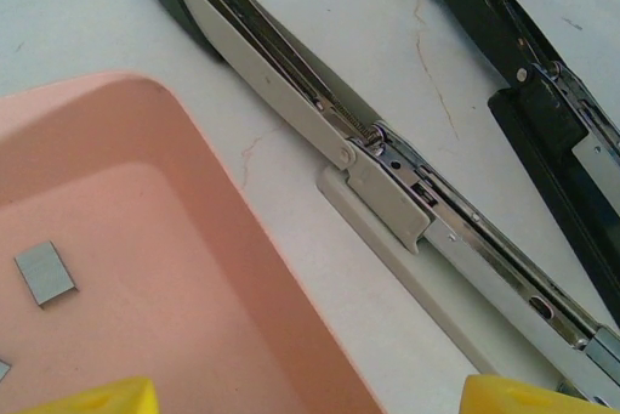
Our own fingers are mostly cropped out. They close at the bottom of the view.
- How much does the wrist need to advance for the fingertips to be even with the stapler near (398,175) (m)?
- 0.099 metres
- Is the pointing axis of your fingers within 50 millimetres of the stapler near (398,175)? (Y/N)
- Y
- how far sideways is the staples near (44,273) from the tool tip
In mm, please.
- 87 millimetres to the left
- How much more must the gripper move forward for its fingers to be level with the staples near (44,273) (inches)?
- 2.5 inches
